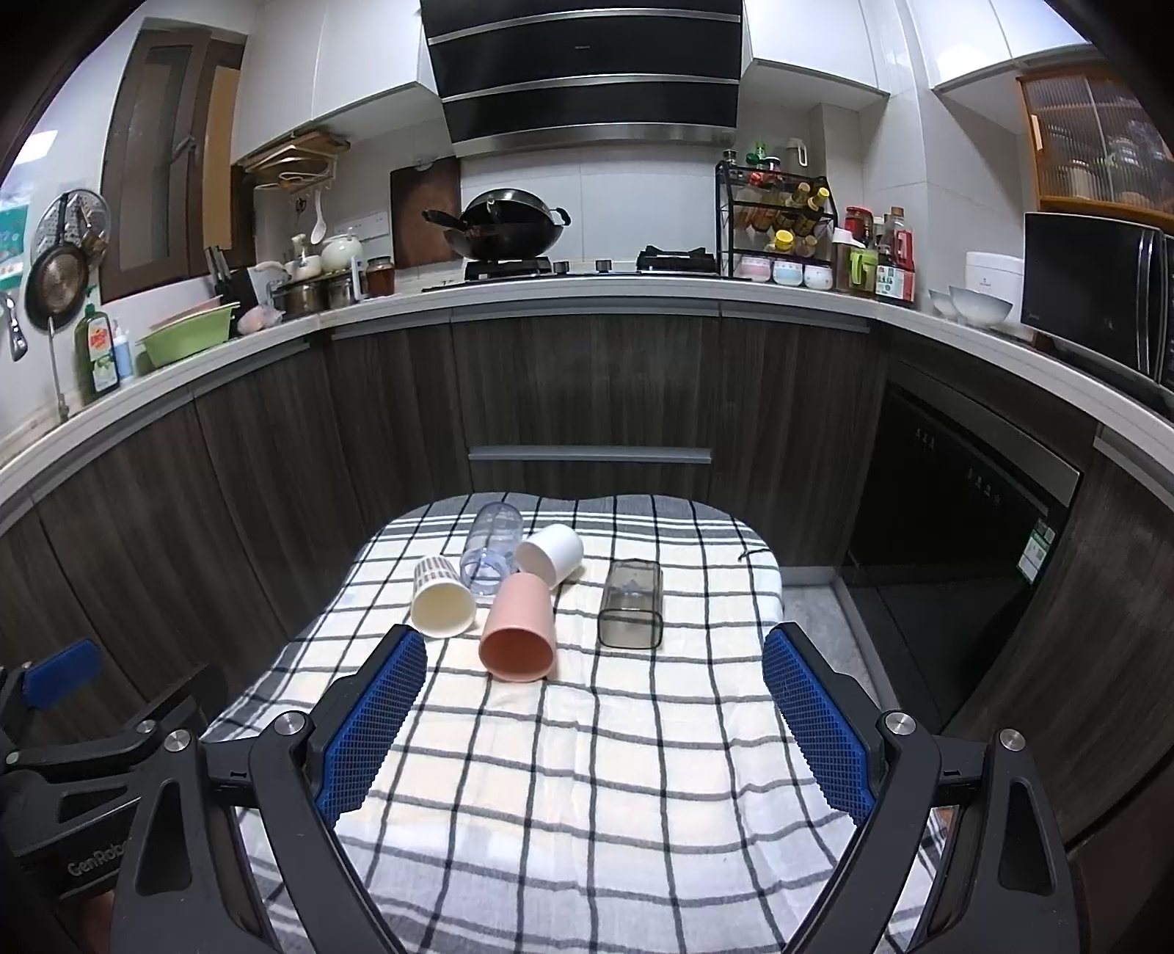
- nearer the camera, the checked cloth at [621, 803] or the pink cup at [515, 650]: checked cloth
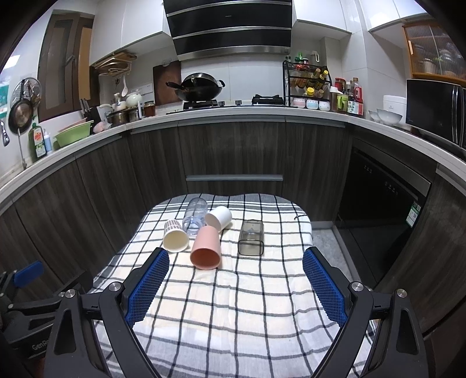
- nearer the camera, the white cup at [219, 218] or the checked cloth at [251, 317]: checked cloth
